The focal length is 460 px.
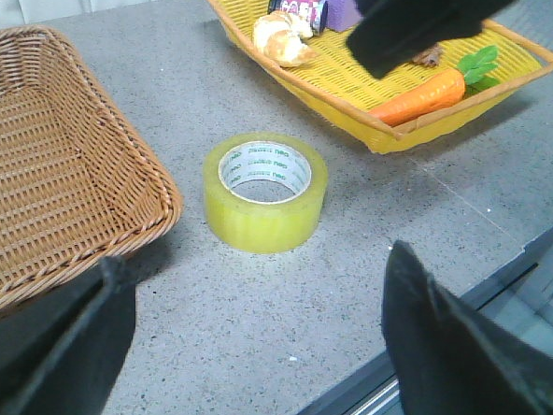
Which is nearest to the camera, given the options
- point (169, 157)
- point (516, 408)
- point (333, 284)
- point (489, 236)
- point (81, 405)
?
point (516, 408)

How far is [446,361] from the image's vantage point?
0.09 m

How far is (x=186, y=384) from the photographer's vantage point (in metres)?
0.32

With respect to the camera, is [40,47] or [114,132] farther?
[40,47]

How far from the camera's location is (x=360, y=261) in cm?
39.9

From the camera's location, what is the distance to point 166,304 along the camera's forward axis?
14.06 inches

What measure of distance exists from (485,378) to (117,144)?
0.37 meters

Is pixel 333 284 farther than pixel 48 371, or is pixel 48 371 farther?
pixel 333 284

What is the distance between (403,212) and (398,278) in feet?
1.15

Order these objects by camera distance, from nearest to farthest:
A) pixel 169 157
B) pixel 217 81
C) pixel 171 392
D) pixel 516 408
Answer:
pixel 516 408 < pixel 171 392 < pixel 169 157 < pixel 217 81

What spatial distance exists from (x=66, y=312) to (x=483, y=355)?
2.79 inches

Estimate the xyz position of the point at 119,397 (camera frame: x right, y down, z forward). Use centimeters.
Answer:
(-10.4, 12.5, 30.8)

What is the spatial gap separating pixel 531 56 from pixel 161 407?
54.1cm

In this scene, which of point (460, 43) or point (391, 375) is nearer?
point (391, 375)

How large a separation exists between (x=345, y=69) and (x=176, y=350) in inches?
16.57

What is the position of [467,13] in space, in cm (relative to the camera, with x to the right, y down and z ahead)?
(9.6, -9.7, 22.9)

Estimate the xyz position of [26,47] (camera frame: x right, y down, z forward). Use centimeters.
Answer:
(-27.1, -17.4, 49.2)

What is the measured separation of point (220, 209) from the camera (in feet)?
1.23

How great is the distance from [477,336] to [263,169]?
380 mm

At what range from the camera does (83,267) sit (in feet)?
0.98

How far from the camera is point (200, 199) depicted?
0.43 meters

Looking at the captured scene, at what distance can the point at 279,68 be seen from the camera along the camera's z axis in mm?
488

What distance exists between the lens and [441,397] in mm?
86
